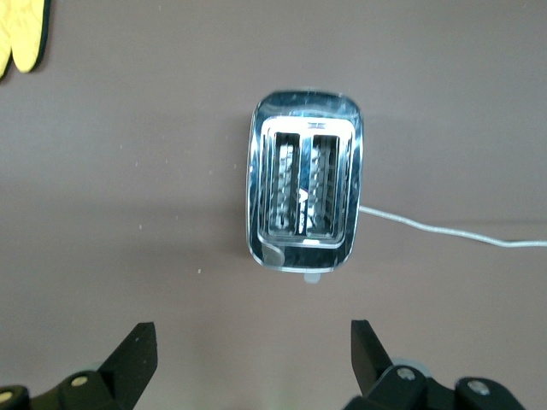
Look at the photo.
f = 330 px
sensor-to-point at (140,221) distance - 25.2 in
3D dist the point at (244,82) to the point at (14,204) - 19.9 in
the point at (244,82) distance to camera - 23.7 in
